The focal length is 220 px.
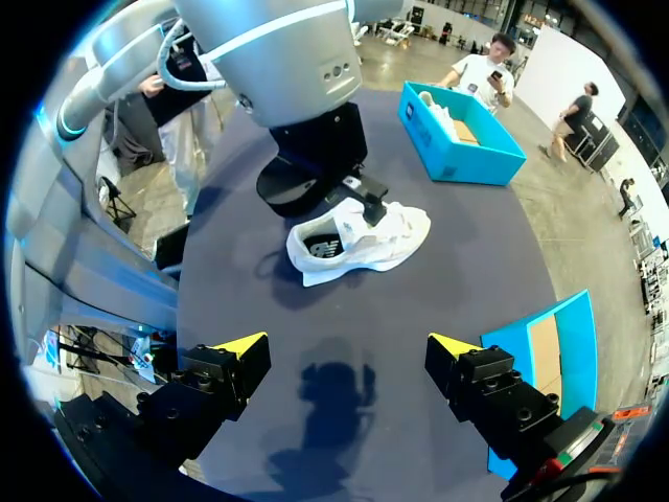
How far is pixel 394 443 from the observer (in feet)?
0.968

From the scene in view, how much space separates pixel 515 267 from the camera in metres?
0.455

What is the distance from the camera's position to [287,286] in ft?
1.347

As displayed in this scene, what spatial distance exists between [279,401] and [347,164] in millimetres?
390

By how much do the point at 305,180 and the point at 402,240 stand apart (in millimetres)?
252

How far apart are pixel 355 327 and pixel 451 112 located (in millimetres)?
841

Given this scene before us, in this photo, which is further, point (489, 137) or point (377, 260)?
point (489, 137)

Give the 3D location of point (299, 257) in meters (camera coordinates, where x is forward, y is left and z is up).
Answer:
(0.341, 0.078, -0.001)

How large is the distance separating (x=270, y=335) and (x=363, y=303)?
0.185m

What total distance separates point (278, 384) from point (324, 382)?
3.33 inches

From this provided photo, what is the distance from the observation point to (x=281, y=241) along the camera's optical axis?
1.467ft

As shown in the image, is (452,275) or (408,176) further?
(408,176)

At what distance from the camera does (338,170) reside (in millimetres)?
193

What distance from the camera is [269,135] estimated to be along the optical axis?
592mm

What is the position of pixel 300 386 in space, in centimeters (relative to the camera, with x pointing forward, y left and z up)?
(33.7, 8.6, -23.0)

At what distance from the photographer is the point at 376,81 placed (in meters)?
2.406

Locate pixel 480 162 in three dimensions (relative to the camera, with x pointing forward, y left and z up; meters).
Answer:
(0.472, -0.350, 0.252)

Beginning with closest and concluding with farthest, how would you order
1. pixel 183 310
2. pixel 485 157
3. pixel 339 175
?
pixel 339 175, pixel 183 310, pixel 485 157

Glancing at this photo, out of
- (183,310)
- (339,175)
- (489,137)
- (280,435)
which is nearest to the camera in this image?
(339,175)

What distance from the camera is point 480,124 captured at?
598 mm

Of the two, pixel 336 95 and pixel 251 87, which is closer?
pixel 251 87

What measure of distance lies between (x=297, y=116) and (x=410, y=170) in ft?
1.628

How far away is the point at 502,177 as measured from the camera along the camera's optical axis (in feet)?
1.732
